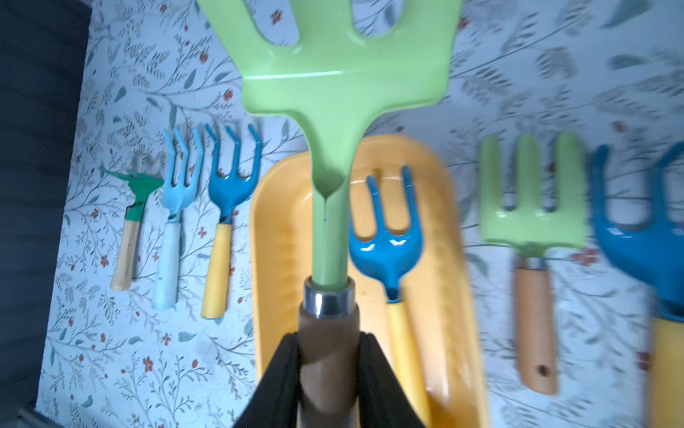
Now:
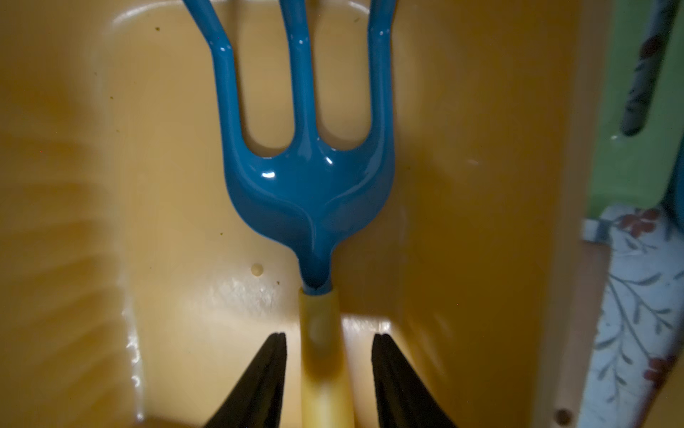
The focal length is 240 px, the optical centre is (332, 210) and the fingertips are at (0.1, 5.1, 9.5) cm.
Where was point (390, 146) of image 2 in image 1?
[420, 231]
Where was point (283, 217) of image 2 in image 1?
[374, 267]
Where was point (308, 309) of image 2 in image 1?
[390, 311]
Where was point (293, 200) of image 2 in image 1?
[378, 259]
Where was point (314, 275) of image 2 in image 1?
[391, 294]
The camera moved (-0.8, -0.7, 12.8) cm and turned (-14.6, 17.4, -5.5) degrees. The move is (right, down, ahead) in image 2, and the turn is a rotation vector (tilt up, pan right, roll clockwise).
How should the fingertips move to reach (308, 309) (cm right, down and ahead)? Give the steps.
Match in image 1: (390, 311)
Lens distortion: small, but non-square pixels can throw off triangulation
Depth ~ 9.8 cm
Right of the camera ~ -1.0 cm
Down from the camera ~ 3.8 cm
From the fingertips = (right, down, depth) - fingertips = (-1.0, 3.8, 9.8) - (0.1, 5.1, 9.5) = (-1.1, -1.3, 0.3) cm
Between the fingers? maybe
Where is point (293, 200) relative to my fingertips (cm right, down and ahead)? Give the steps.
Match in image 1: (378, 259)
Lens distortion: small, but non-square pixels can throw off triangulation
Depth ~ 10.3 cm
Right of the camera = (x - centre x) * depth / focal length = (293 - 332) * 10.3 / 240 = -1.7 cm
Down from the camera = (y - centre y) * depth / focal length = (200 - 210) * 10.3 / 240 = -0.4 cm
From the fingertips = (right, down, depth) - fingertips = (-1.7, -0.4, 10.3) - (0.1, 5.1, 9.5) = (-1.8, -5.5, 0.8) cm
Between the fingers? no
